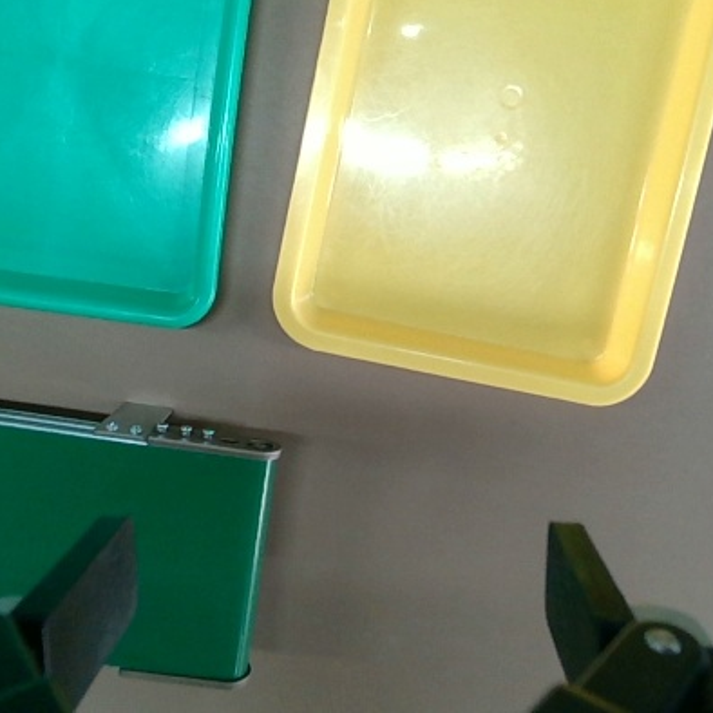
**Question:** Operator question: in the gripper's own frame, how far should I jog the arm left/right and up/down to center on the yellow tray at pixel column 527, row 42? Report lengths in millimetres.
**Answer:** Go 106 mm right and 186 mm up.

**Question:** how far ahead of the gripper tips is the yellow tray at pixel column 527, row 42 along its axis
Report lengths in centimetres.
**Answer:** 34.1 cm in the pointing direction.

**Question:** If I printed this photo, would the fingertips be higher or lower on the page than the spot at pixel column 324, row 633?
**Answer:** The fingertips are higher in the photo.

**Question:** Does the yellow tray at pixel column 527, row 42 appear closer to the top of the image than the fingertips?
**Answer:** Yes.

